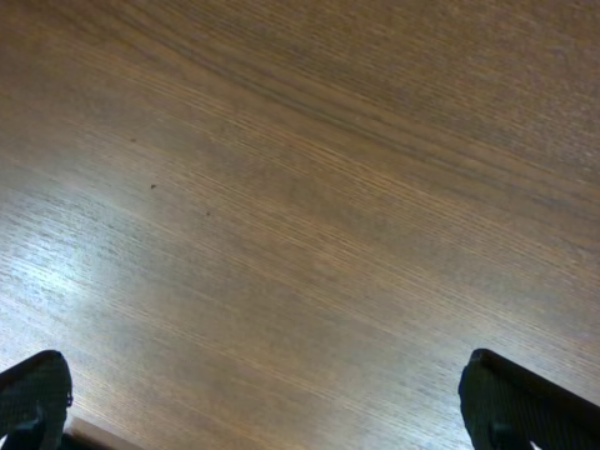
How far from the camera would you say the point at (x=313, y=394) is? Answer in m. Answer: 0.297 m
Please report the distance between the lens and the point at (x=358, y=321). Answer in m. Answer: 0.277 m
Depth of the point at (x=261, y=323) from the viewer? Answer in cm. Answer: 28.5 cm
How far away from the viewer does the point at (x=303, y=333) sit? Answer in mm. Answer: 284 mm
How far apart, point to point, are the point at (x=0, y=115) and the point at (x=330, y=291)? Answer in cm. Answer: 25.7 cm
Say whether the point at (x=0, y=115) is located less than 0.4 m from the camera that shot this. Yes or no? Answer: yes
